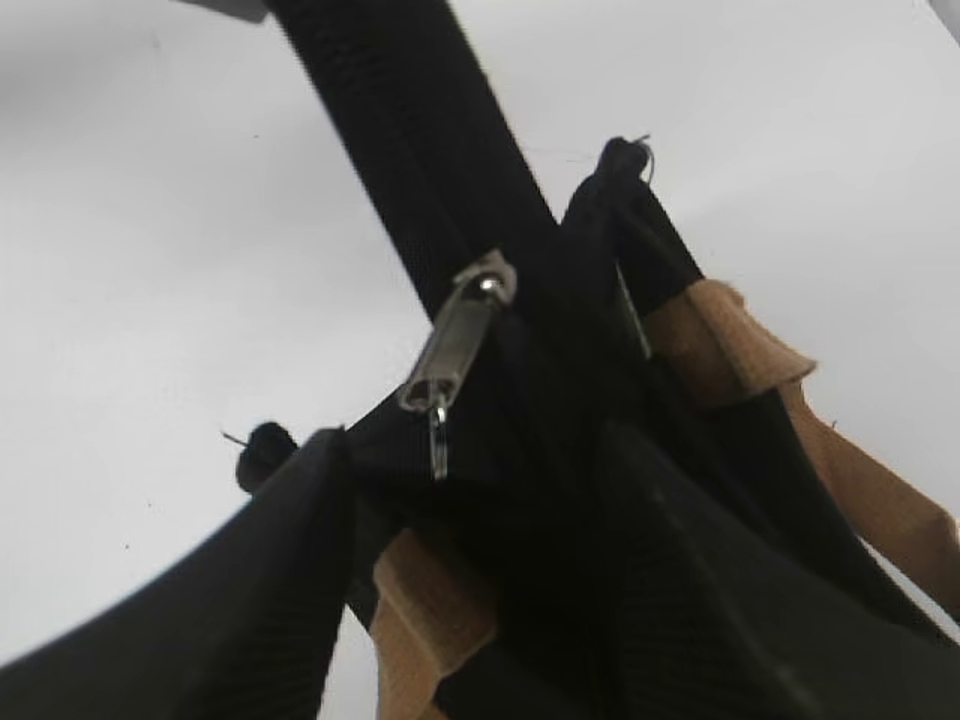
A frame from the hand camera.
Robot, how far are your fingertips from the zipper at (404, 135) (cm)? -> Around 6 cm
